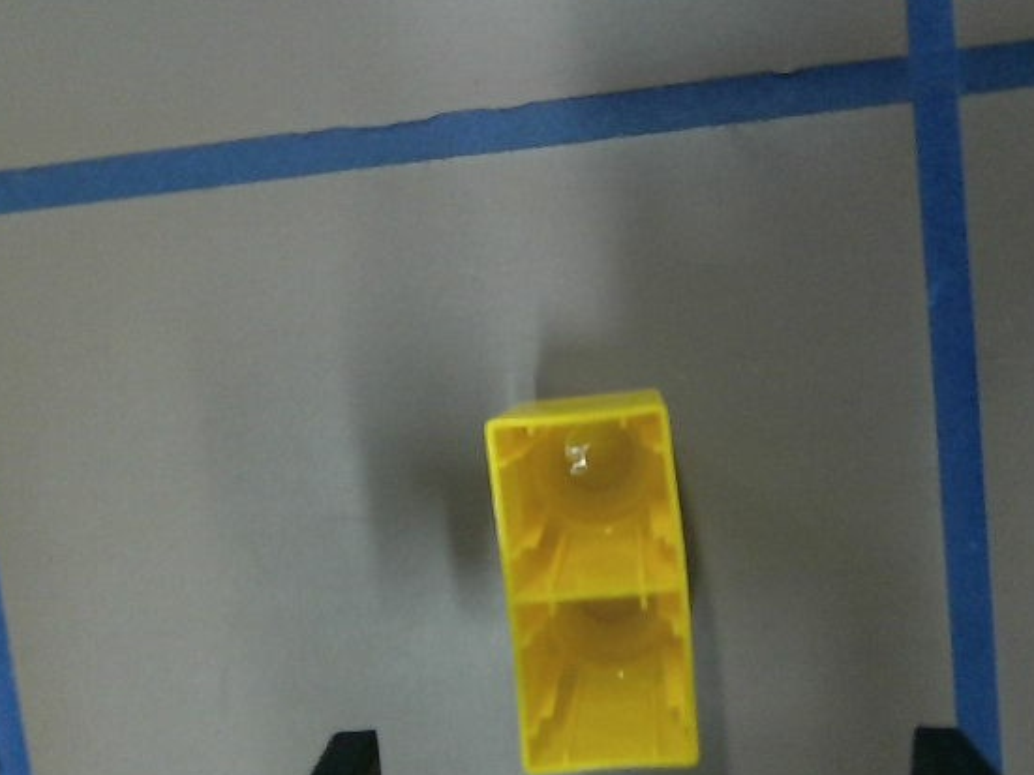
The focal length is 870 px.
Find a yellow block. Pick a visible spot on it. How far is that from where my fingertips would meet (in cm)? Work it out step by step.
Where the fingertips would meet: at (650, 739), depth ≈ 16.0 cm
Yellow block: at (584, 659), depth ≈ 18.0 cm
Ahead = object depth - fingertip depth = 18.0 - 16.0 = 2.0 cm
Right of the fingertips ≈ -1.2 cm
Down from the fingertips ≈ -1.0 cm
Total distance = √(ahead² + right² + down²) = √(2.0² + (-1.2)² + (-1.0)²) = 2.5 cm
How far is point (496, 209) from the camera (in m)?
0.199
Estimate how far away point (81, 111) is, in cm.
20.0
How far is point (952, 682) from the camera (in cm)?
20.6
